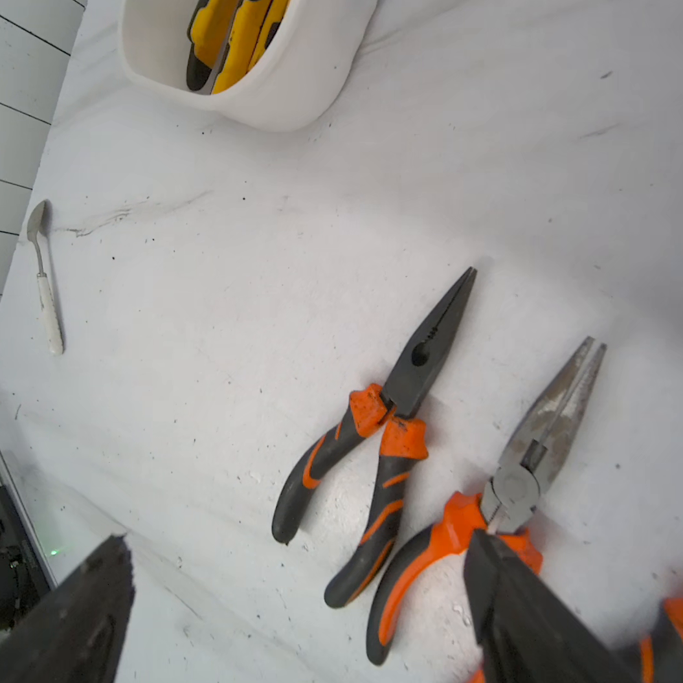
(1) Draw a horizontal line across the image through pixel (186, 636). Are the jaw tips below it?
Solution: No.
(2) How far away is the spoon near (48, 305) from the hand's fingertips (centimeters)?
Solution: ~43.0 centimeters.
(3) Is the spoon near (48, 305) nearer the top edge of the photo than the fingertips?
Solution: Yes.
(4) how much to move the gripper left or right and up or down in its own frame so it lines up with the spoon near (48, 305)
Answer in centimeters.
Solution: Left 25.6 centimeters, down 10.1 centimeters.
